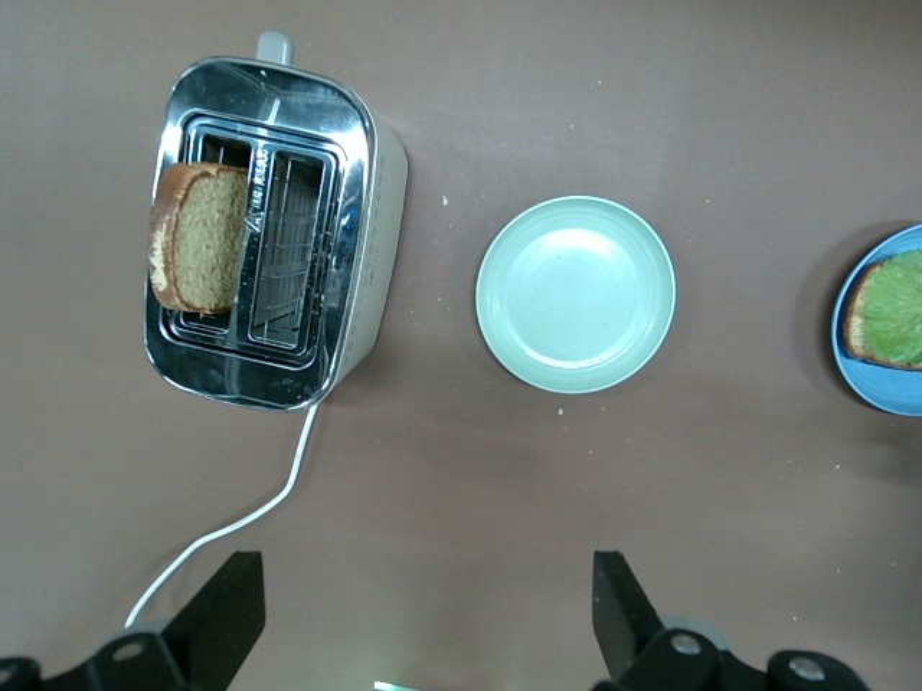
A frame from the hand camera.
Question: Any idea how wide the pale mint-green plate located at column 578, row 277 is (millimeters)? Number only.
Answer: 198

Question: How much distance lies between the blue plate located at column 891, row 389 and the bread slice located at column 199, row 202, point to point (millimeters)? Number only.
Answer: 670

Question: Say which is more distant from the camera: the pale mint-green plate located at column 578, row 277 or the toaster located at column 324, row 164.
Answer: pale mint-green plate

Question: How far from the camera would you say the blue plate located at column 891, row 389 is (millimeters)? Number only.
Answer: 578

